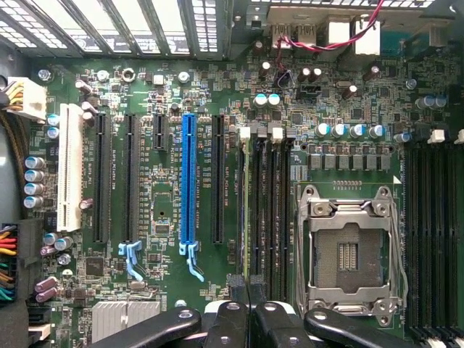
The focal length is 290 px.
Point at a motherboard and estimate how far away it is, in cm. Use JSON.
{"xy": [192, 175], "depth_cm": 20.0}
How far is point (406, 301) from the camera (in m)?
0.205
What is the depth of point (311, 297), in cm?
20.2
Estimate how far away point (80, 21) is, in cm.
16.1
